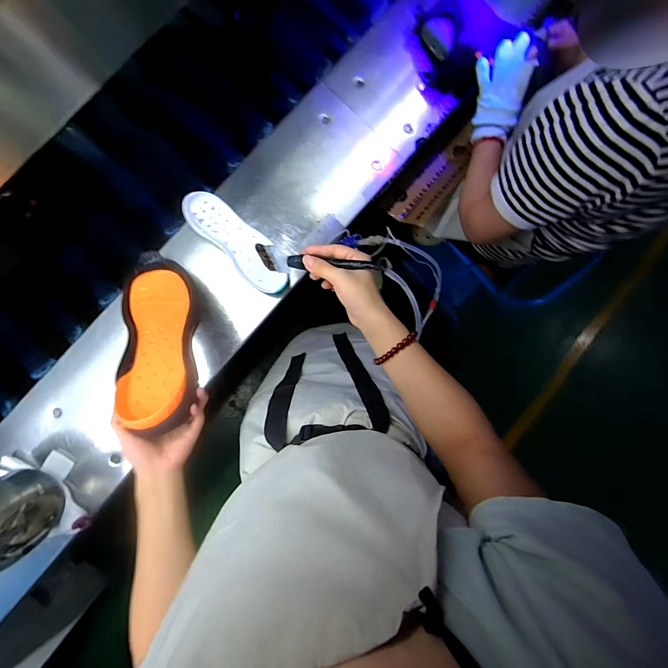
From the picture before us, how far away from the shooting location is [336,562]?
0.183 meters

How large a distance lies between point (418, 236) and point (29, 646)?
1.654 metres

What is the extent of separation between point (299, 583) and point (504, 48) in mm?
784

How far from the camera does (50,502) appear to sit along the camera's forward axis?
1.874ft

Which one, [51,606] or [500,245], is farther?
[51,606]

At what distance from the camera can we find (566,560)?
154 millimetres

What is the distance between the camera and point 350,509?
0.212 meters

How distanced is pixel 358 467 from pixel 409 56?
2.490 ft

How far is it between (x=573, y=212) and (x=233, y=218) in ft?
1.822

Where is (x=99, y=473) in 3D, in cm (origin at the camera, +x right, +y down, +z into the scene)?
(-44.9, 26.6, 62.0)

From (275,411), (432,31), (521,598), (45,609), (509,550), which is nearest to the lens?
(521,598)

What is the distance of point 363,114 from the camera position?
668 millimetres

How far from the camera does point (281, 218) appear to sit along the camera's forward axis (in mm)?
645

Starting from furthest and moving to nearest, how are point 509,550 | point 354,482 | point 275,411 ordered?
point 275,411
point 354,482
point 509,550

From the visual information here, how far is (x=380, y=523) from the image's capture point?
0.197 m

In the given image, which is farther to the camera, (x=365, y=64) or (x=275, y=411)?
(x=365, y=64)

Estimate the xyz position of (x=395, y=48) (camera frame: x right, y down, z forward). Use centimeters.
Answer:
(12.1, -56.5, 62.7)

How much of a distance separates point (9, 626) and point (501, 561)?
128.3 centimetres

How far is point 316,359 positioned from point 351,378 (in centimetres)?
13.4

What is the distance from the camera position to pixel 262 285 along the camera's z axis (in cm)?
61.9

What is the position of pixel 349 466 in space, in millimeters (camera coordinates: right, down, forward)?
(13, 105, 256)

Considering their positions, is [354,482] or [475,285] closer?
[354,482]

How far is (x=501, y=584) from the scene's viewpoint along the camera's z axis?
0.159 meters
